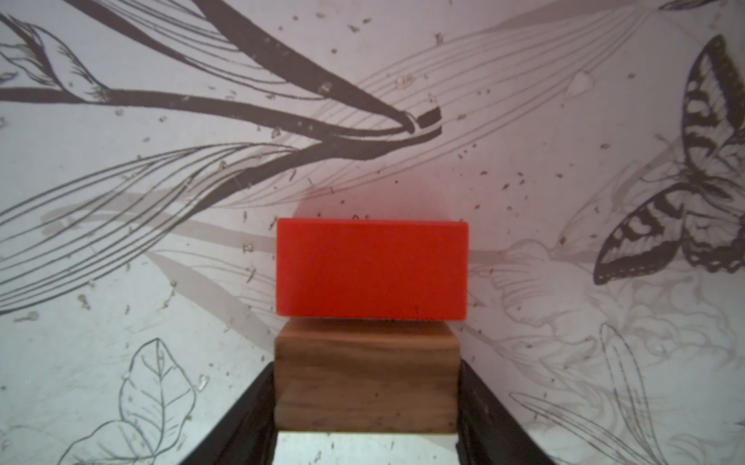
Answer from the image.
> How far is it from the fingertips to the plain-wood block located at (x=366, y=387) (m)?
0.014 m.
> Need to align with the red block located at (x=372, y=271): what's my horizontal and vertical correction?
Options: 0.001 m to the right, then 0.039 m down | 0.001 m to the right, then 0.039 m up
0.001 m to the right, then 0.039 m up
> How much reach is still needed along the approach axis to get level with the red block located at (x=372, y=271) (m)?
0.006 m.
